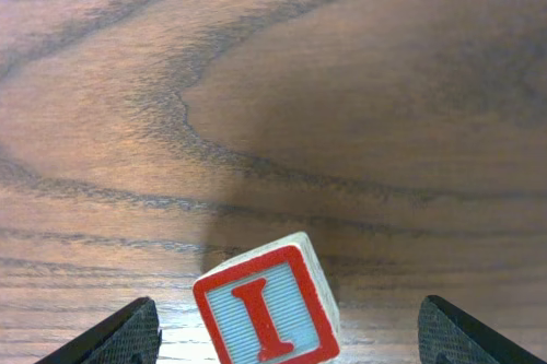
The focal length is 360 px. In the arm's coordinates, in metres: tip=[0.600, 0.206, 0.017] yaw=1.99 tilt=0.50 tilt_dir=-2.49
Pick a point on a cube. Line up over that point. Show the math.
Cube: at (264, 298)
Where the gripper would land: (283, 325)
Offset right in the picture ≈ -0.003 m
Offset up in the picture ≈ 0.011 m
Picture right, in the arm's axes = (cos(yaw), sin(yaw)) = (cos(1.99), sin(1.99)) = (-0.407, 0.913)
Picture up, in the arm's axes = (-sin(yaw), cos(yaw)) = (-0.913, -0.407)
Move = offset right × picture right + offset up × picture up = -0.003 × (-0.407, 0.913) + 0.011 × (-0.913, -0.407) = (-0.009, -0.007) m
Target = tip + move = (0.600, 0.206) + (-0.009, -0.007) = (0.591, 0.199) m
Distance to move = √((-0.009)² + (-0.007)²) = 0.011 m
Lined up already (within 0.02 m)? 0.011 < 0.02, so yes
